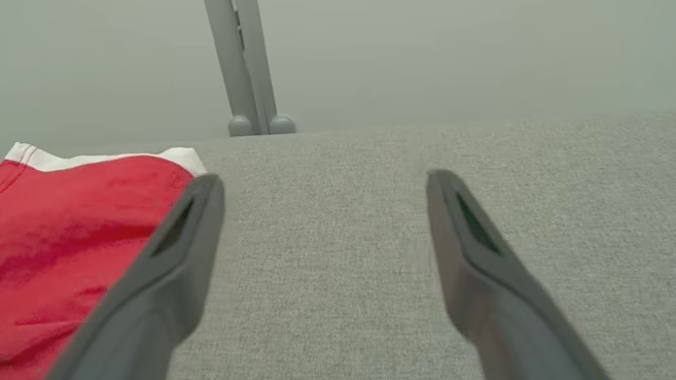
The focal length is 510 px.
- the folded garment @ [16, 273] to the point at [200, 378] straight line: 13.0cm.
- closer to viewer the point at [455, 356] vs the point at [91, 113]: The point at [455, 356].
